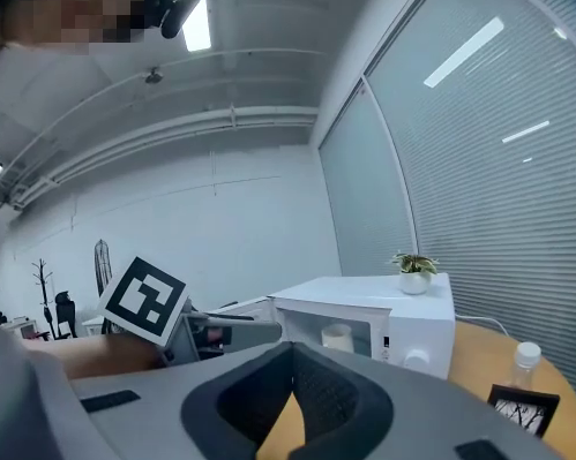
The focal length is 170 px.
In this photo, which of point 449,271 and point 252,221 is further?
point 252,221

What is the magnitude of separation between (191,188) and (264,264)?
1350mm

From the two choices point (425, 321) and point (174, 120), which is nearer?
point (425, 321)

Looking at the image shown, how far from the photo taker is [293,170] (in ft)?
7.736

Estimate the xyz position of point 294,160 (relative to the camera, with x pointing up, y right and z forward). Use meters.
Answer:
(0.970, 0.091, 2.396)

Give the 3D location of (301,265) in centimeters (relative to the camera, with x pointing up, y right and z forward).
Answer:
(-43.4, 16.7, 207.8)

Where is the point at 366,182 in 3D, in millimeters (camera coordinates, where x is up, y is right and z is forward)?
(406, 643, 1365)

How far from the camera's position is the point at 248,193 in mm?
2195

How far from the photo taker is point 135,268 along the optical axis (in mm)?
117

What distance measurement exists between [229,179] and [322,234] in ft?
4.561

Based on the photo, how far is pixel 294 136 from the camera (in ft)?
8.188

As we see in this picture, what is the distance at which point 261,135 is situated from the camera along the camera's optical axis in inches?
94.91

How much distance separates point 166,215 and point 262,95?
2108 millimetres

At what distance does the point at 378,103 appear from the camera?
3.483 ft

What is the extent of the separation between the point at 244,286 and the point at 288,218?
3.227 ft

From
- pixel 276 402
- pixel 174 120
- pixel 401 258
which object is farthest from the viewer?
pixel 174 120

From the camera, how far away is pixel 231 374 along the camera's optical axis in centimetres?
5.9

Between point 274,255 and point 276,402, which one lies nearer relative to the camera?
point 276,402

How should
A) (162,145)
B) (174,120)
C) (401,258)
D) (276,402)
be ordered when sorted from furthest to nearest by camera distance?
(162,145), (174,120), (401,258), (276,402)

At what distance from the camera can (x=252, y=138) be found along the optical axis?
2.374 metres

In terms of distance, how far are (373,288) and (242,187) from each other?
2.107 m

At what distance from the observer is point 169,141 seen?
6.068ft

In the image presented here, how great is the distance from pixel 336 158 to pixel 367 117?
2.060 ft
